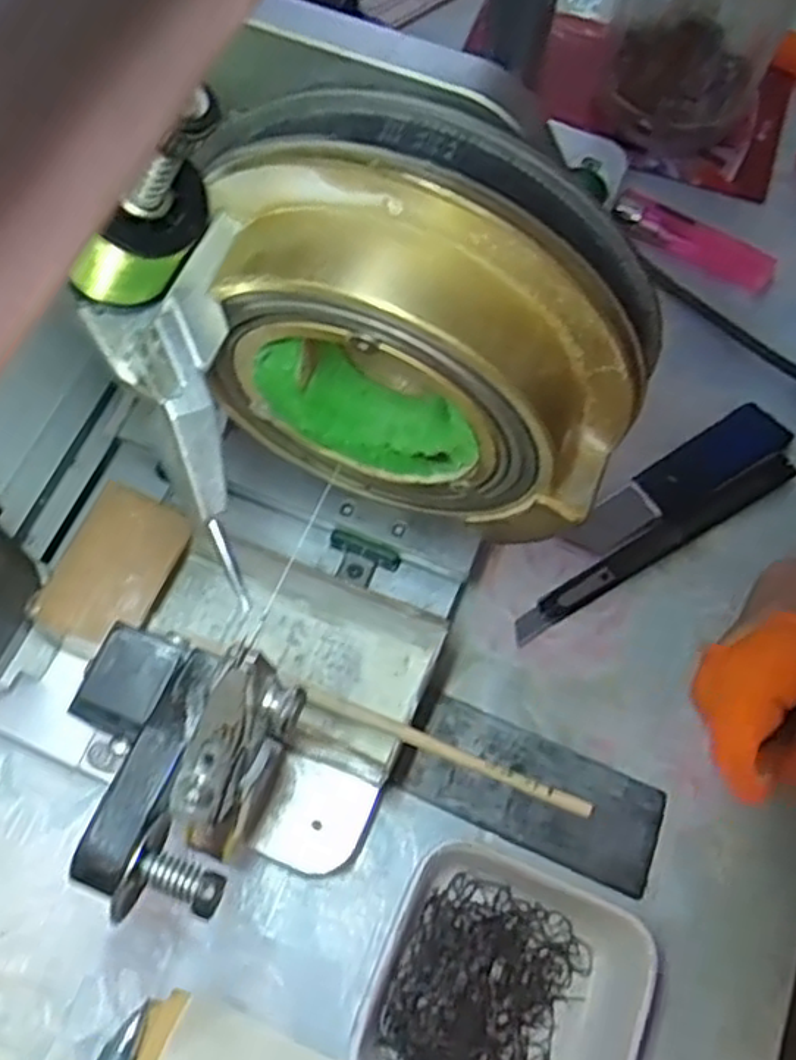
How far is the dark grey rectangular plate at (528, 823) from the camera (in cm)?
32.2
